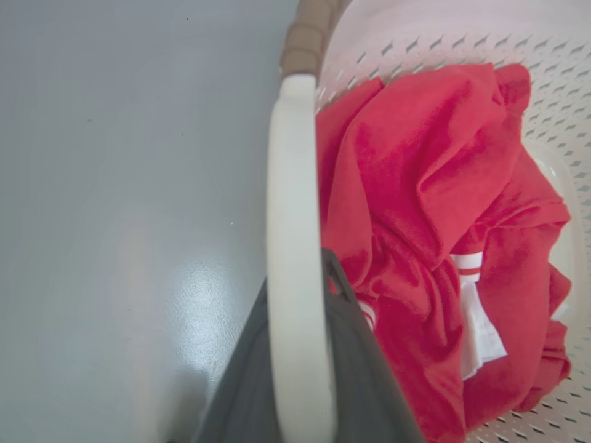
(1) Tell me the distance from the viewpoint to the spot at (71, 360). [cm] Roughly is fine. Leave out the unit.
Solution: 20
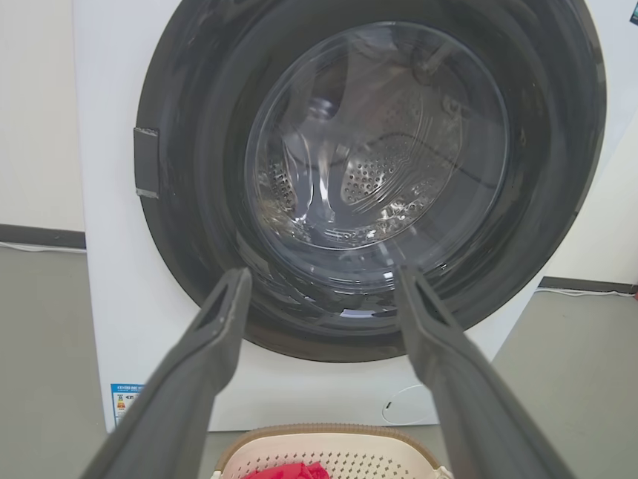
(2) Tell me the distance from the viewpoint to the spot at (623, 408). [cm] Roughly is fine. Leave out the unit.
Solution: 80
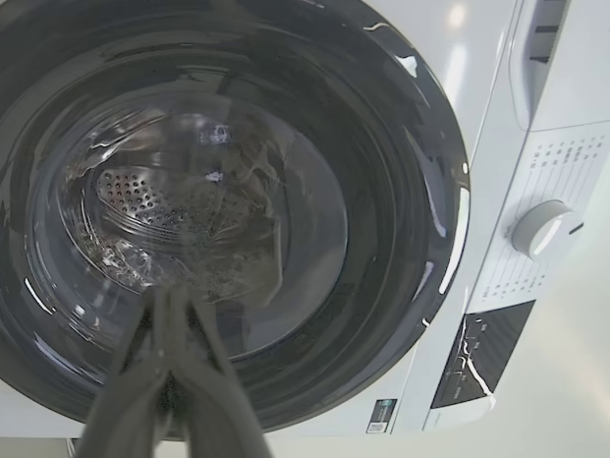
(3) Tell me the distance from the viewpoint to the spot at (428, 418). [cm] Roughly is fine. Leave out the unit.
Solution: 67
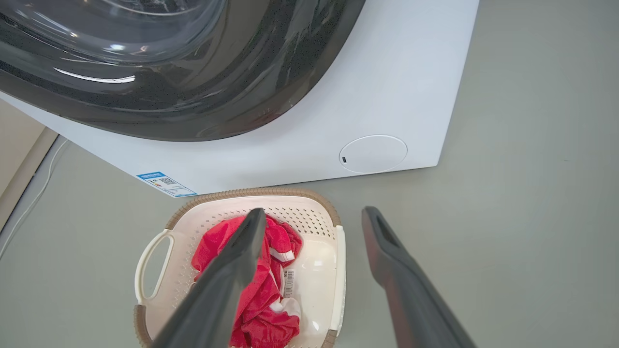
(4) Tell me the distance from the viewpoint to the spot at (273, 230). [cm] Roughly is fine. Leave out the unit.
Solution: 39
